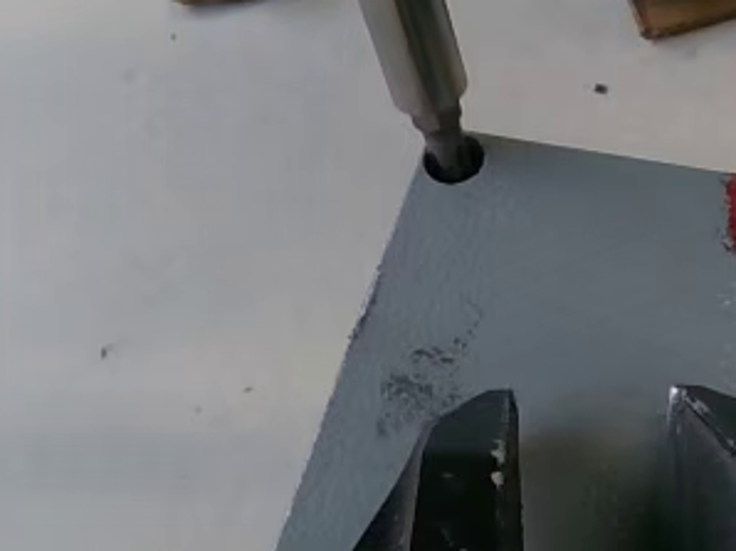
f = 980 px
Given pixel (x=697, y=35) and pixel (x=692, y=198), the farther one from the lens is pixel (x=697, y=35).
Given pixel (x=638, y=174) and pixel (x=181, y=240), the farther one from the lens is pixel (x=181, y=240).
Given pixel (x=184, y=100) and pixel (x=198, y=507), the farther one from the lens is pixel (x=184, y=100).
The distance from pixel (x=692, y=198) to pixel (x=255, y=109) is 12 centimetres.
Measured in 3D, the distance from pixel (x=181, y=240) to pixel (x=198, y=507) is 5 centimetres.
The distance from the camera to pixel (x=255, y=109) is 21 centimetres.
